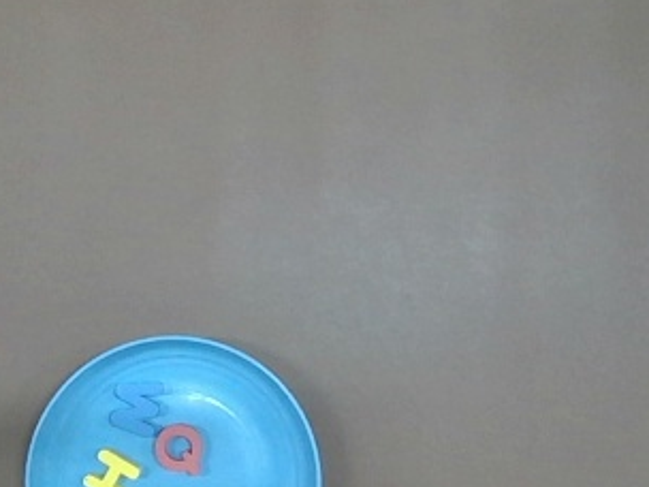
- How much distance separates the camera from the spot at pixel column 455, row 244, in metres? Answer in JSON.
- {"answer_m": 0.591}
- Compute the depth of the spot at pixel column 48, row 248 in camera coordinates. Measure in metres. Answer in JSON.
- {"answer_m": 0.569}
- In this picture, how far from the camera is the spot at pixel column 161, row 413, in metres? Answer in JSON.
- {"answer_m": 0.556}
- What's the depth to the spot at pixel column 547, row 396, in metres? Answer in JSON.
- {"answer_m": 0.583}
